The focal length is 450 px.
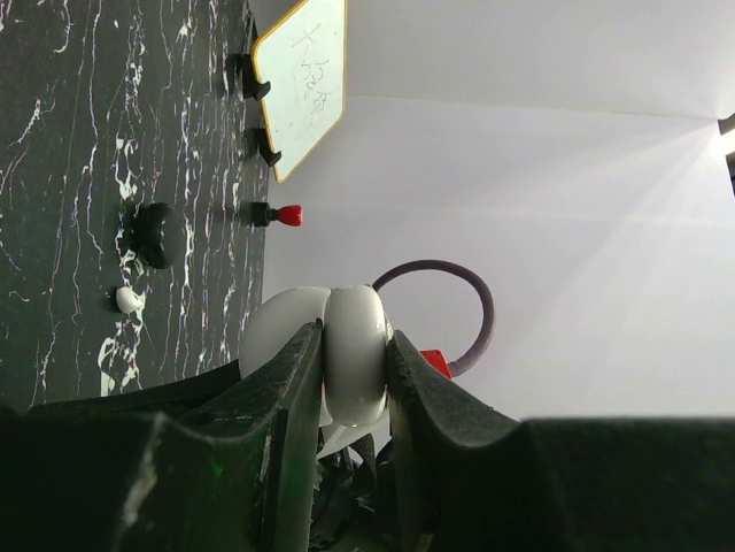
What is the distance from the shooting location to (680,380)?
2.735ft

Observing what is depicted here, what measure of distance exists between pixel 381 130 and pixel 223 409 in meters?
0.92

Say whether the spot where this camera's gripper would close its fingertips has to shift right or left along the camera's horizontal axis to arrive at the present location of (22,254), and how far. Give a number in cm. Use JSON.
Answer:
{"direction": "left", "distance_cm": 15.4}

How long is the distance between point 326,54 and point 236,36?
0.17 m

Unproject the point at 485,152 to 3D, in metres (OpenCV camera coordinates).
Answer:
(0.260, -0.261, 0.927)

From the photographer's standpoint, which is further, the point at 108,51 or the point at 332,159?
the point at 332,159

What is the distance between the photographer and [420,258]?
879 millimetres

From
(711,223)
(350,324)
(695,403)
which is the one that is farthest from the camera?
(711,223)

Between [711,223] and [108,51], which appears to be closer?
[108,51]

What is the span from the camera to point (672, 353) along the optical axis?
84.3cm

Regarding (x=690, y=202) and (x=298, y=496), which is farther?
(x=690, y=202)

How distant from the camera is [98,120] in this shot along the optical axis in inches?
10.44

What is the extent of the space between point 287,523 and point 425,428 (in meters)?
0.03

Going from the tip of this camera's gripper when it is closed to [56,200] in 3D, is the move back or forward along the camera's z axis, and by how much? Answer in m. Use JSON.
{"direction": "forward", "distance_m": 0.080}

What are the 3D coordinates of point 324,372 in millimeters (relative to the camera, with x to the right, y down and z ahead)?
(-11, 28, 137)

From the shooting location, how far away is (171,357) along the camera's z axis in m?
0.39

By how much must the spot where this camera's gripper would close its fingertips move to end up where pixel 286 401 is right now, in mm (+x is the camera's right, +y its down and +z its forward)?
(-12, 4, -65)

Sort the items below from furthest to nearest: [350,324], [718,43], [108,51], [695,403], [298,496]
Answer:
[695,403], [718,43], [108,51], [350,324], [298,496]

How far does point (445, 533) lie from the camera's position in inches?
2.38

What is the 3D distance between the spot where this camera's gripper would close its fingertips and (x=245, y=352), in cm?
3.9

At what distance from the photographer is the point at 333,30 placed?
27.06 inches

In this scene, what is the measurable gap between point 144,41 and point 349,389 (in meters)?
0.32

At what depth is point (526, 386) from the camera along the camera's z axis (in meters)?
0.83

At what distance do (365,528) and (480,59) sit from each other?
82.2cm

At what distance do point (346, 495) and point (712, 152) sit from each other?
1093 mm

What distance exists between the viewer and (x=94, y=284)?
0.875ft

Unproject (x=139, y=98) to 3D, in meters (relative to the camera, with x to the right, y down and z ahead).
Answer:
(-0.156, -0.128, 0.317)
